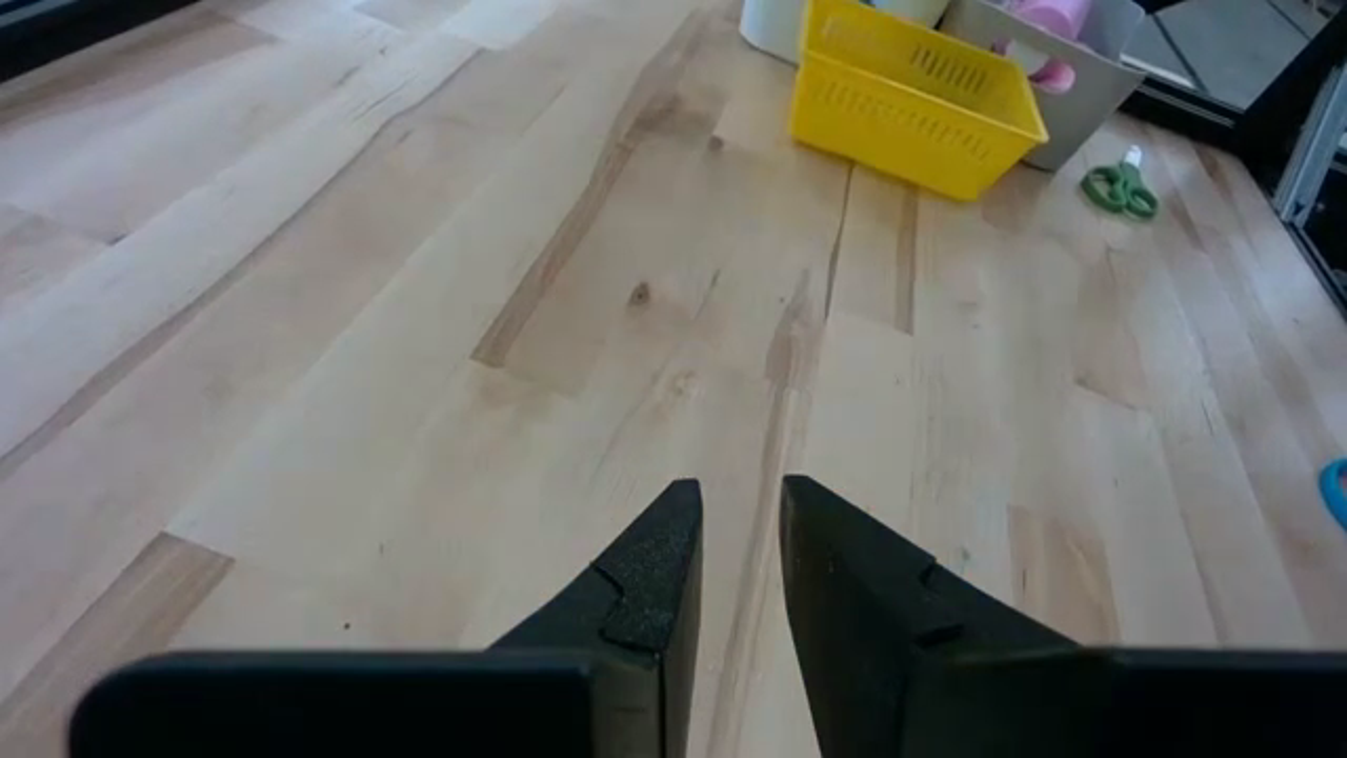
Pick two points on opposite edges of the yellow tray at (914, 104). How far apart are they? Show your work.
Actual size ≈ 14.1 cm
Edge pixels: (802, 61), (1033, 147)
Apparent size = √((1033 − 802)² + (147 − 61)²) = 246 px
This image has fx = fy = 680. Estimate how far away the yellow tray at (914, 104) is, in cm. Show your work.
Depth = focal length × actual size ÷ apparent size = 680 × 14.1 ÷ 246 = 39.0 cm
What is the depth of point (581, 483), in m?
0.231
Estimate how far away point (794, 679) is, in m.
0.207
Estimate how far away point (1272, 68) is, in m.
0.660
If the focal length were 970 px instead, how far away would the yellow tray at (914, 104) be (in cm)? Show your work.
Depth = focal length × actual size ÷ apparent size = 970 × 14.1 ÷ 246 = 55.6 cm
